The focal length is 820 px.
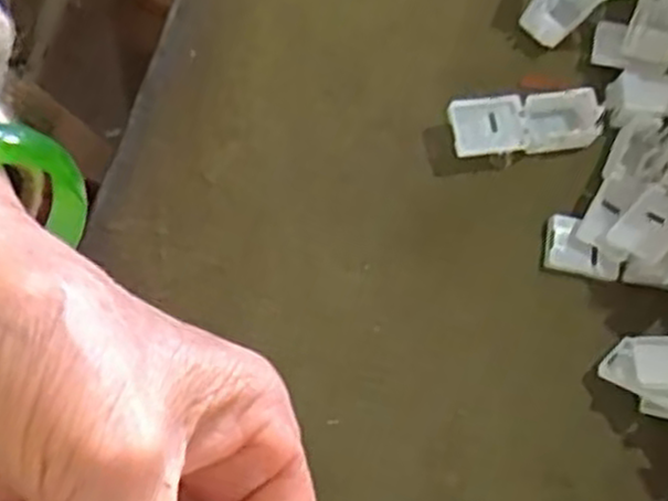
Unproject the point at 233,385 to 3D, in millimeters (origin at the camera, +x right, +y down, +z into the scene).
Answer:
(-23, 31, 185)

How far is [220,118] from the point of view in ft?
0.96

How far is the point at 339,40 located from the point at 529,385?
0.14 m

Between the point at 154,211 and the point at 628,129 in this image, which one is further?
the point at 628,129

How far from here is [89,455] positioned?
5.94 inches

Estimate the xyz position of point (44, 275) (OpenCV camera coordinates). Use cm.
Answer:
(-6.2, 0.5, 17.1)

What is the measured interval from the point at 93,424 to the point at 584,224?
0.21 m

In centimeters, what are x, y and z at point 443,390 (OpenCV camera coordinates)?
(3.7, 4.8, 27.9)

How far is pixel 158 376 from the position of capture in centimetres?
17.3

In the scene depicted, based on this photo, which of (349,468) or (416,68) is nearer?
(349,468)

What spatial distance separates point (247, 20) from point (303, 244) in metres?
0.09

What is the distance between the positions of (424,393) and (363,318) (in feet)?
0.11

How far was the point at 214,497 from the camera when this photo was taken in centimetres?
19.3

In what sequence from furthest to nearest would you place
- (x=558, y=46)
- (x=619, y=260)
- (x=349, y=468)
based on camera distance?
(x=558, y=46)
(x=619, y=260)
(x=349, y=468)

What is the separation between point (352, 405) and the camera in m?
0.27

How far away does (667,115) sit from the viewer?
1.038 ft

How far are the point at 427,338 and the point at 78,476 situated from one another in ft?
0.52

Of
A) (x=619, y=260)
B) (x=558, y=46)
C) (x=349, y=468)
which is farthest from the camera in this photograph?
(x=558, y=46)

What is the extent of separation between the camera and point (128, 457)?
153 millimetres

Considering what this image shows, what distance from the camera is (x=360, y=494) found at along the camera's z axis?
0.26m

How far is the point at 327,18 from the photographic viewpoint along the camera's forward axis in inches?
12.67

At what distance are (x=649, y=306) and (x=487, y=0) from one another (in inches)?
5.18
